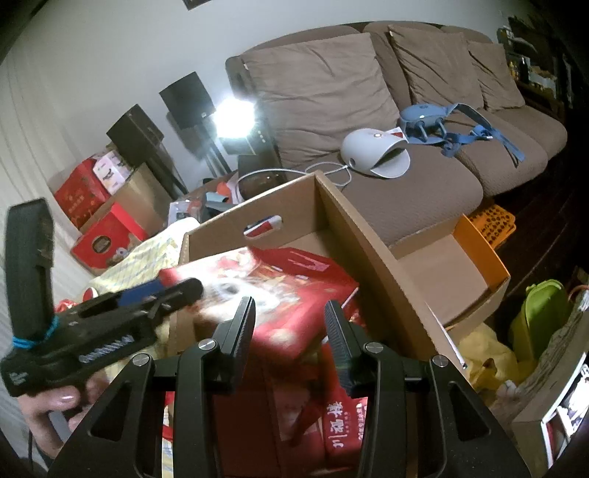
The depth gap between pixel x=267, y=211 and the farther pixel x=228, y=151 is 27.1 cm.
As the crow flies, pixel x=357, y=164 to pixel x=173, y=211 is 68.7 cm.
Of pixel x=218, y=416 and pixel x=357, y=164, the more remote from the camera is pixel x=357, y=164.
